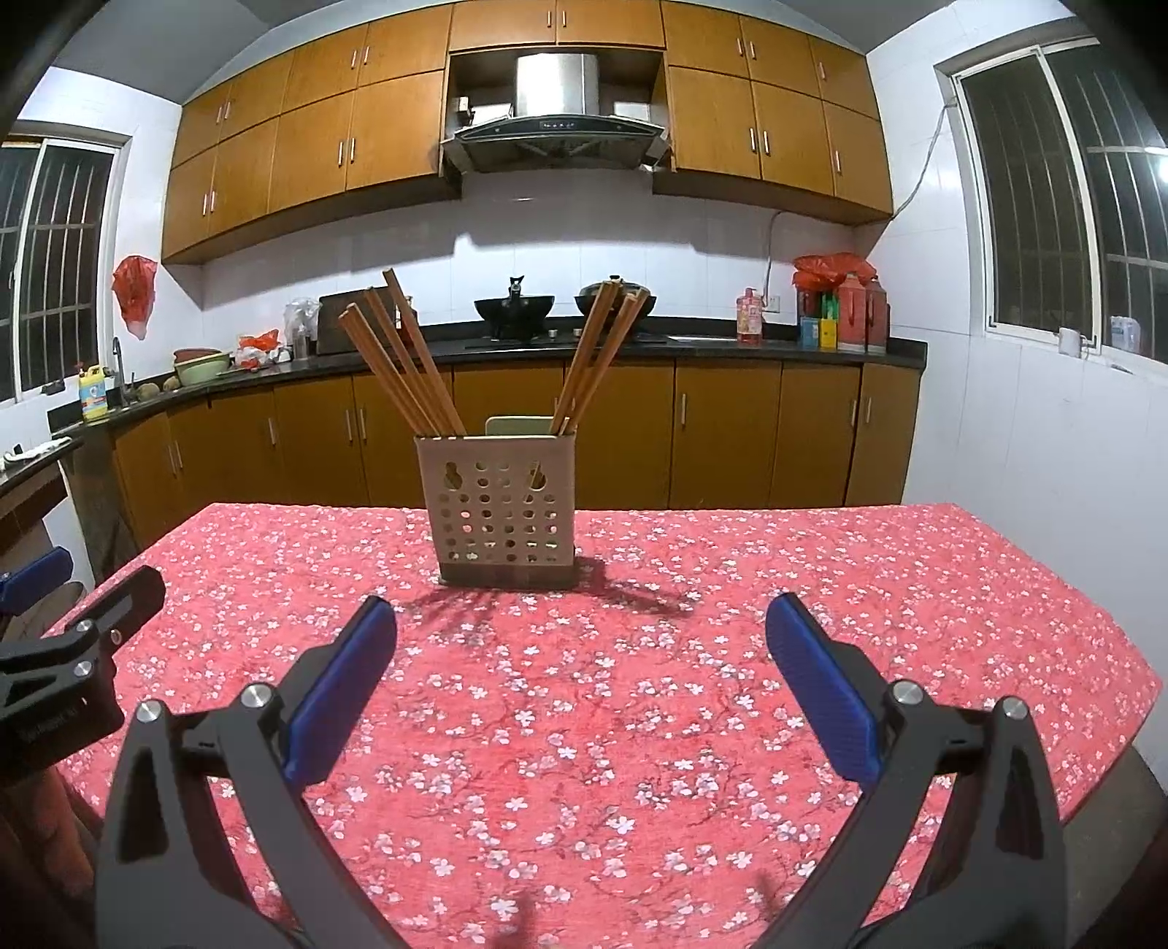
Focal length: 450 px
**Judging by the image, how wide do you think the perforated beige utensil holder is, in centimeters? Reply in plain English.**
Around 12.8 cm, I'd say.

**the perforated beige utensil holder or the long wooden handle @ (634, 301) nearer to camera
Reply in plain English.**
It's the long wooden handle.

